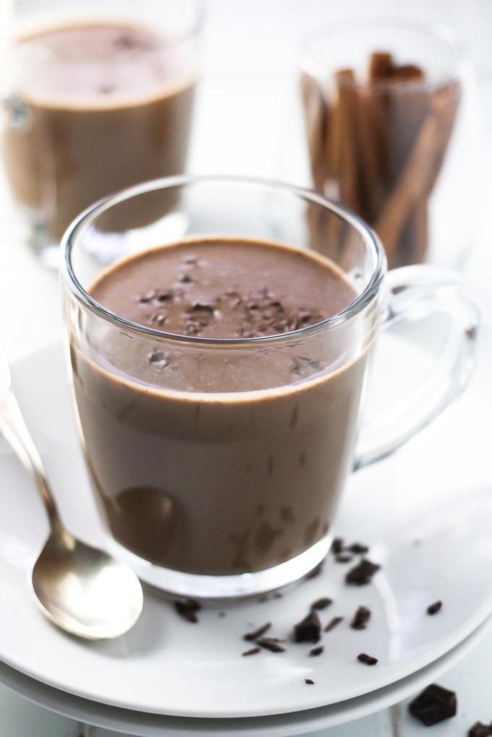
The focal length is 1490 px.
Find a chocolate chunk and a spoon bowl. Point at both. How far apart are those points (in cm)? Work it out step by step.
Chocolate chunk: pixel (433, 704), depth ≈ 37.4 cm
Spoon bowl: pixel (85, 589), depth ≈ 38.5 cm
Offset in the image plane ≈ 9.3 cm
Depth offset = 38.5 - 37.4 = 1.1 cm
Straight-line distance = √(offset in the image plane² + depth offset²) = √(9.3² + 1.1²) = 9.4 cm
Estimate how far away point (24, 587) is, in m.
0.379
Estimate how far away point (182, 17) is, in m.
0.572
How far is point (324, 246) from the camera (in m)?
0.408
